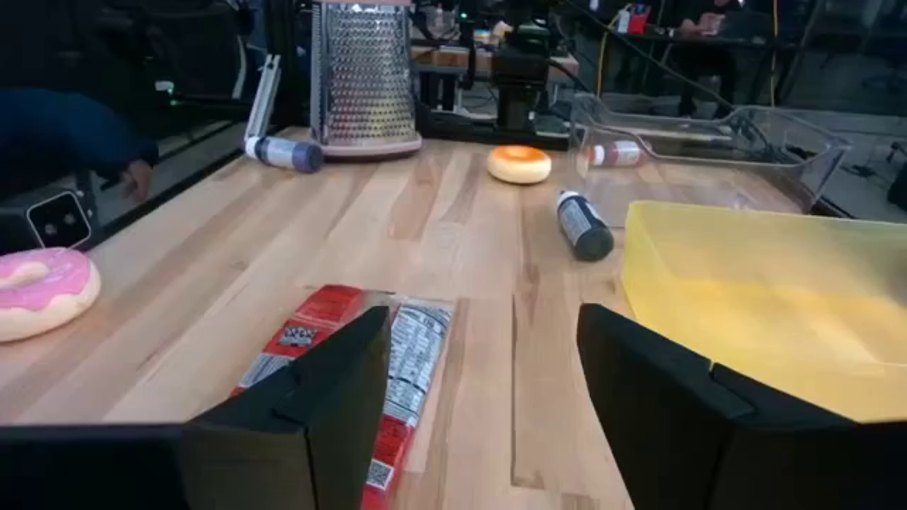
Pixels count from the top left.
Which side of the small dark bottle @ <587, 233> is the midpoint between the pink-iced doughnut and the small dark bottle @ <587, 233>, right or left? left
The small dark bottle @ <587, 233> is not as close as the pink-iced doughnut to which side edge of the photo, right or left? left
